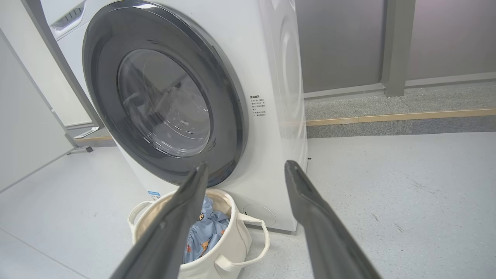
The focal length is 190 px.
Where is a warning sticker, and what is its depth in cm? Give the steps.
Position in the image: (259, 111)
Endpoints: (257, 95), (259, 116)
Span in pixels = sqrt((259 - 257)^2 + (116 - 95)^2) = 21 px
Actual span ≈ 4.7 cm
Depth = focal length * actual span / span in pixels = 190 * 4.7 / 21 = 42.5 cm
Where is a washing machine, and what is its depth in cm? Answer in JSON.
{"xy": [185, 65], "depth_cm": 40.2}
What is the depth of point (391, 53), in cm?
96.6
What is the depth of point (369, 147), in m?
0.916
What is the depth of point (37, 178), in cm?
160.8
